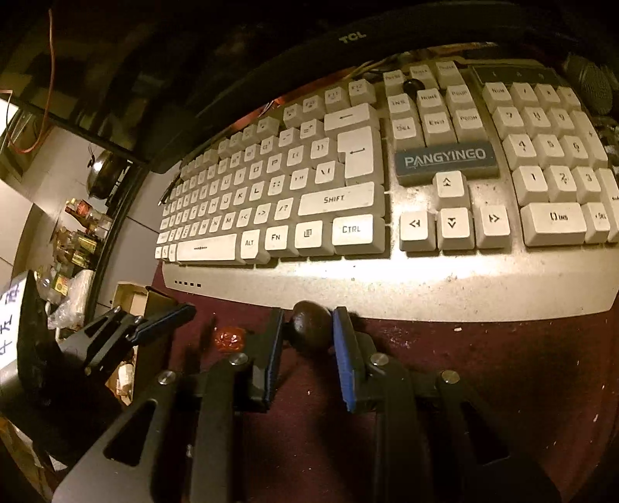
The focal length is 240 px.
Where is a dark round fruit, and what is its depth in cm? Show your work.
Pixel: (310, 334)
Edge pixels: (310, 301), (310, 352)
Size in the image = 352 − 301 = 51 px
Real size ≈ 2.5 cm
Distance = focal length × real size / size in the image = 240 × 2.5 / 51 = 11.8 cm
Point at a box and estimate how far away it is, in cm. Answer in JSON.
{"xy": [136, 299], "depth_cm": 32.4}
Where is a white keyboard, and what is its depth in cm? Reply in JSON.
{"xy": [467, 199], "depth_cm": 8.5}
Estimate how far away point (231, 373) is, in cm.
7.0
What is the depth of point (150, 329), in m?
0.141
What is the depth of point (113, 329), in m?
0.134
